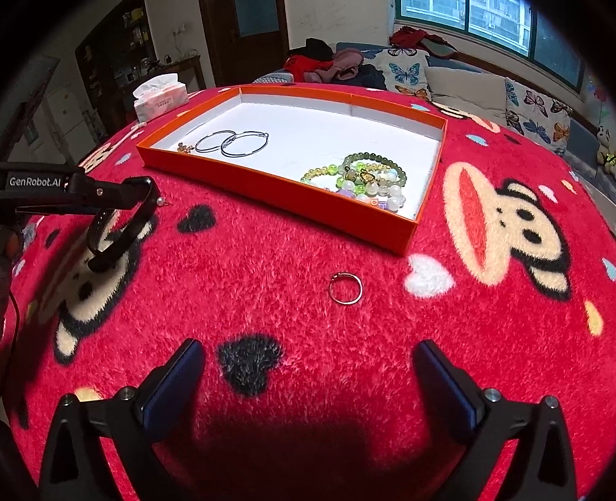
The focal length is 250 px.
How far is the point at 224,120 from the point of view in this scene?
0.963 feet

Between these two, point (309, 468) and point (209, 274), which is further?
point (209, 274)

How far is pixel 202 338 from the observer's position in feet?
0.370

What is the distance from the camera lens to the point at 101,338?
109 mm

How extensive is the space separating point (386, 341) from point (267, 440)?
0.071m

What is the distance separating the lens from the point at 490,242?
144 millimetres

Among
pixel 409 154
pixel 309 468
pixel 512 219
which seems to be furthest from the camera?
pixel 409 154

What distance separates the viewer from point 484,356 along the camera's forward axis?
95 mm

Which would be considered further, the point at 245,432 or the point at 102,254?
the point at 102,254

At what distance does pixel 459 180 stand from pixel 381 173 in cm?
8.1

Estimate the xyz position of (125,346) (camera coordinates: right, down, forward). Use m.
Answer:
(-0.106, 0.053, 0.107)

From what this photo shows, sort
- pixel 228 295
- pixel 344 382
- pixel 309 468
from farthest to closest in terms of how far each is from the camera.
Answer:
1. pixel 228 295
2. pixel 344 382
3. pixel 309 468

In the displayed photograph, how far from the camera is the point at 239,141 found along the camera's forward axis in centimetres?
24.2

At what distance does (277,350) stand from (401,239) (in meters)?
0.088

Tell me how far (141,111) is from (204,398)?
0.547 m

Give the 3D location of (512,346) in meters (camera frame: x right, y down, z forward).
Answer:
(0.114, 0.050, 0.095)

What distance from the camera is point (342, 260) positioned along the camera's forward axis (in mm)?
143

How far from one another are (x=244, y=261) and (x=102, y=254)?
0.375 feet

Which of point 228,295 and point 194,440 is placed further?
point 228,295

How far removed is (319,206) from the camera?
5.83 inches

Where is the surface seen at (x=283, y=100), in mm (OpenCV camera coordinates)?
(-33, -210, 301)

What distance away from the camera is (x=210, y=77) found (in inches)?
77.31

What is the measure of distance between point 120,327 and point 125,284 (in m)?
0.033
